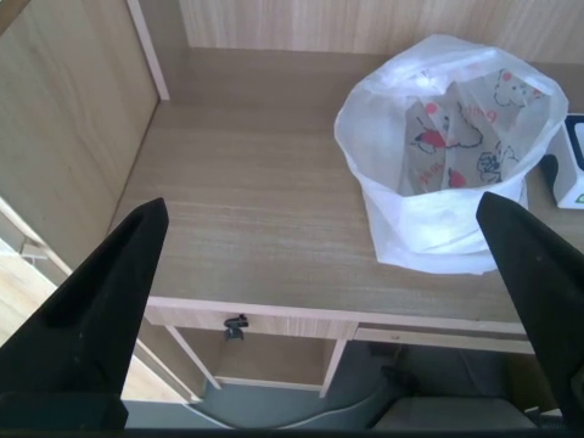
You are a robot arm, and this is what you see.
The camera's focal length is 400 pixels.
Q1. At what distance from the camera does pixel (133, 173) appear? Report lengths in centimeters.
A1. Roughly 53.9 cm

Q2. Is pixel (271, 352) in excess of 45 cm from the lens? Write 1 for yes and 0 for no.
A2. 1

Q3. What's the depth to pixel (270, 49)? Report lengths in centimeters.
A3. Roughly 69.9 cm

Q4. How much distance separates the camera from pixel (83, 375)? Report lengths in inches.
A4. Roughly 3.1 in

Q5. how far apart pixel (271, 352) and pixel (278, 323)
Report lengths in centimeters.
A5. Roughly 50.5 cm

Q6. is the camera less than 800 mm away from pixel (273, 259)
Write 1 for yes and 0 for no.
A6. 1

